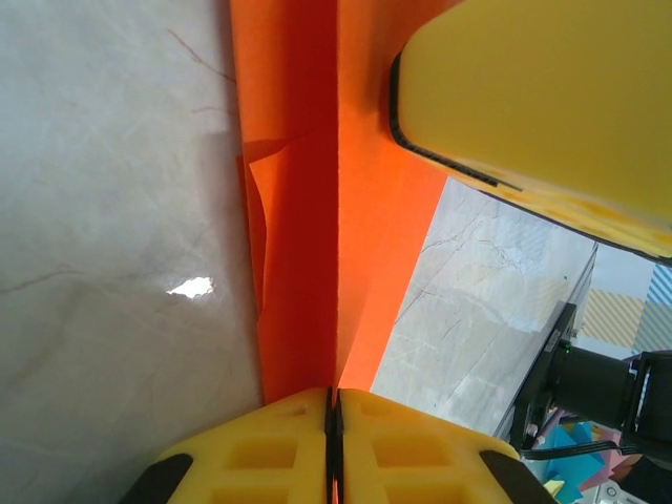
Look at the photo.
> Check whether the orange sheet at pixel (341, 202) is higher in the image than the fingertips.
Yes
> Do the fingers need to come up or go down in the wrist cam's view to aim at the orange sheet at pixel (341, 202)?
Up
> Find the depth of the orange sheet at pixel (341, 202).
Roughly 8.4 centimeters
